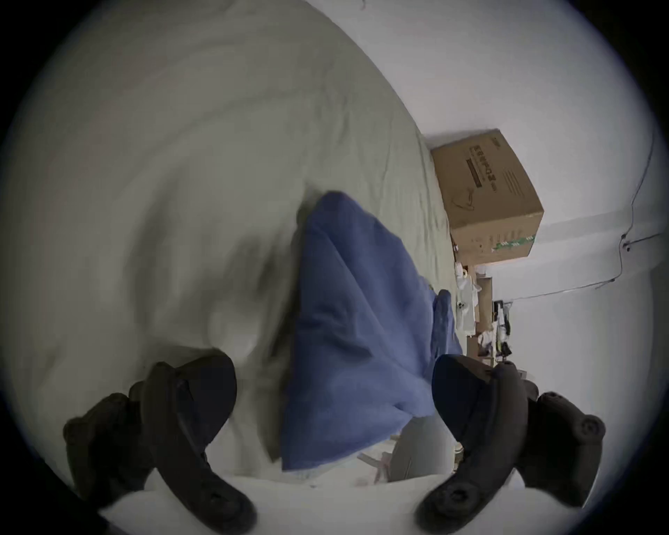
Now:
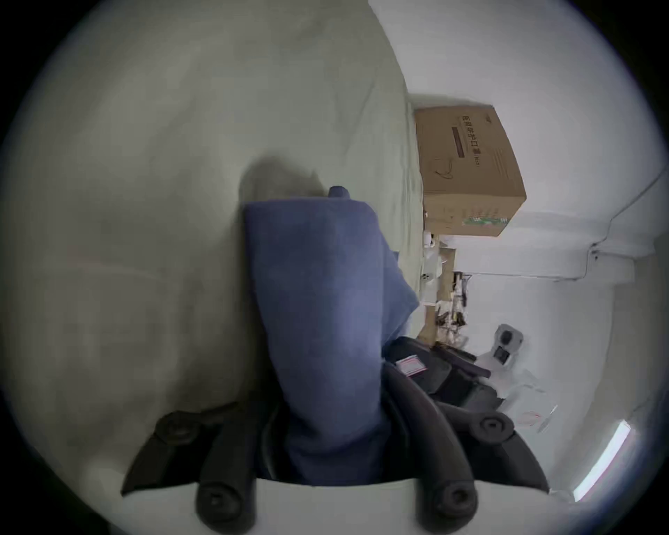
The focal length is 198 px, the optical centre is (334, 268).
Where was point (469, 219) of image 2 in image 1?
[497, 244]
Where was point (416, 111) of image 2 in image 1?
[432, 151]
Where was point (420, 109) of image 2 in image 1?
[435, 149]
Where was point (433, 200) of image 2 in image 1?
[460, 233]
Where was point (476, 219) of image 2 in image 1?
[504, 243]
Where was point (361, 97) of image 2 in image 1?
[381, 173]
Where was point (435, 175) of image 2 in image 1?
[458, 209]
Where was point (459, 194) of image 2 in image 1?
[482, 223]
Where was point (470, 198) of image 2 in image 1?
[492, 224]
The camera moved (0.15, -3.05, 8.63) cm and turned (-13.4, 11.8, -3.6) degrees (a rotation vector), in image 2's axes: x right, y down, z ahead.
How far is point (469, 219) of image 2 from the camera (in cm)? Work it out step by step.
Same point in image 1: (497, 244)
Lens distortion: too large to triangulate
Estimated depth ≈ 85.3 cm
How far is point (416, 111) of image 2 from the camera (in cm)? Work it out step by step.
Same point in image 1: (432, 151)
Lens distortion: too large to triangulate
Estimated depth ≈ 81.7 cm
